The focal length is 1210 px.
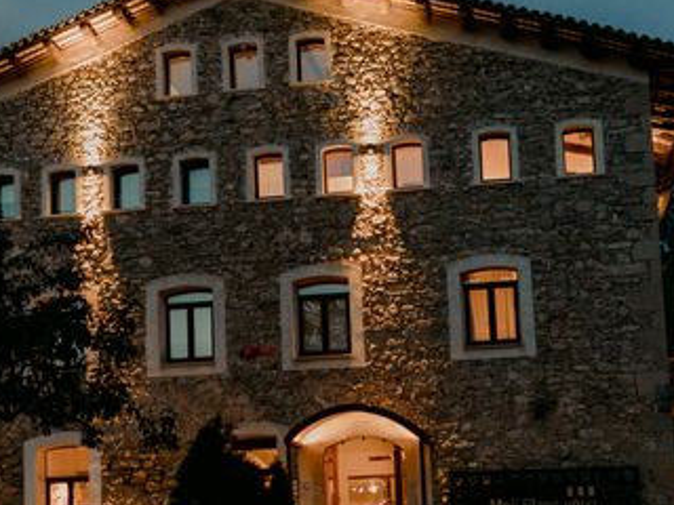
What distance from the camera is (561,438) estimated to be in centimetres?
1919

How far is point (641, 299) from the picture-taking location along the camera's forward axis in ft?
63.8

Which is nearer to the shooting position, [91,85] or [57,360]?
[57,360]

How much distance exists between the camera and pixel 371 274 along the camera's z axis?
20.2 m

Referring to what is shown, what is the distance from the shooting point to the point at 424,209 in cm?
2029

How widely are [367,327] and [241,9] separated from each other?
6.05m

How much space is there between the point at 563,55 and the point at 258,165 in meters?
5.35

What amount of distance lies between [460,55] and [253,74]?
3.55 m

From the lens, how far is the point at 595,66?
2033 cm

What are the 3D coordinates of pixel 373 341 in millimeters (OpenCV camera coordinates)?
(604, 1475, 20017)

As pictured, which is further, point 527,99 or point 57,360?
point 527,99

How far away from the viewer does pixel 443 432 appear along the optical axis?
19543 millimetres

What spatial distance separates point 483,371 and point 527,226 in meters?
2.48

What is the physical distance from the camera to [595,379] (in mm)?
19314

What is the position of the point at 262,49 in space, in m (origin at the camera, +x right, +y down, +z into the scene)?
(-1.30, -3.50, 21.26)

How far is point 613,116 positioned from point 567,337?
3.69m

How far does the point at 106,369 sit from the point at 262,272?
9.85 m

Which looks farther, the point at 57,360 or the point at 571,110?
the point at 571,110

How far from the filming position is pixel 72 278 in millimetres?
10730

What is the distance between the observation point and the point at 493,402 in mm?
19477

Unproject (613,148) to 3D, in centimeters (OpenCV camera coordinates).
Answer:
(444, -166, 2006)
